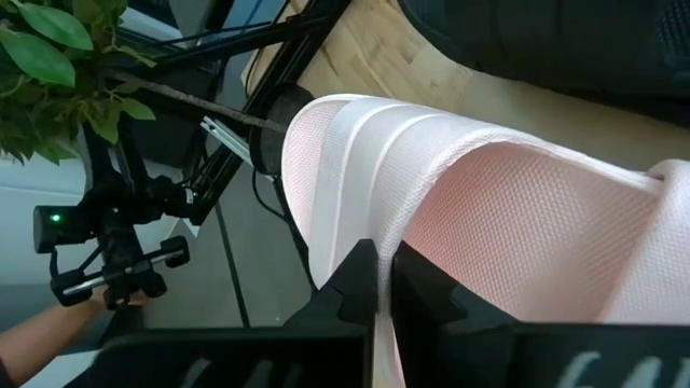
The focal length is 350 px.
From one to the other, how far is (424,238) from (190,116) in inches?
21.22

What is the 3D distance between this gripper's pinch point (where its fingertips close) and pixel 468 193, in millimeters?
60

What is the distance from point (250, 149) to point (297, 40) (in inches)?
8.65

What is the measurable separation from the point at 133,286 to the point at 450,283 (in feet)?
2.152

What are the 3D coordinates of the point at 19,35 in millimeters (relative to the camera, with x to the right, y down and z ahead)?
(-220, -106, 230)

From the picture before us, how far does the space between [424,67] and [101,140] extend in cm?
67.4

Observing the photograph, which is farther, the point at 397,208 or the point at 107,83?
the point at 107,83

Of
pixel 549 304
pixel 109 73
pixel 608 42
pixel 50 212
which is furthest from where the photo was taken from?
pixel 50 212

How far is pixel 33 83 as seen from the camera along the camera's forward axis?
250mm

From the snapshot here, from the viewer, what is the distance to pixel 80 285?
533 millimetres

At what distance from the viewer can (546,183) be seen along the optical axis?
0.447 feet

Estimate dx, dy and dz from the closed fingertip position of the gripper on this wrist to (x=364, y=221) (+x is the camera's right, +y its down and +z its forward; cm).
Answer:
(-0.6, -1.0, 1.1)

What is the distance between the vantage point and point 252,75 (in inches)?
27.90

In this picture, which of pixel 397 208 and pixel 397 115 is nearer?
pixel 397 208

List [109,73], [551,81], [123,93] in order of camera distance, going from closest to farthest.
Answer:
[551,81] < [109,73] < [123,93]

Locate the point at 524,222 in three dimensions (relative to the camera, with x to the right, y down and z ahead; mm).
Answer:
(71, 11, 145)

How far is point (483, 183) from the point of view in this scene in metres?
0.146

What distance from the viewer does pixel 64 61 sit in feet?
0.791

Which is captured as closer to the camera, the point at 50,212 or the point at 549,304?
the point at 549,304

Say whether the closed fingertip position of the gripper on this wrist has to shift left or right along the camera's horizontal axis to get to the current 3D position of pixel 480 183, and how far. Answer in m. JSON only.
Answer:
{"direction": "right", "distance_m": 0.043}

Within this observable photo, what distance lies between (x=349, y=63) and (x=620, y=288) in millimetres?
467

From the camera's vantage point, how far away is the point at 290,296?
1.911 m

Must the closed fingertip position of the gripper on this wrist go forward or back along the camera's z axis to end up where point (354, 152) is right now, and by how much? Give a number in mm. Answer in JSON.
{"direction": "forward", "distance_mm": 30}

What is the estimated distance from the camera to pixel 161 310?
3228mm

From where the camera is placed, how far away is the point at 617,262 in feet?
0.434

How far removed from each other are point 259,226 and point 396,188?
2.247 meters

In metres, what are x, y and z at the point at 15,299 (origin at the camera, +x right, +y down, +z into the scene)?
(-2.941, 0.897, 3.033)
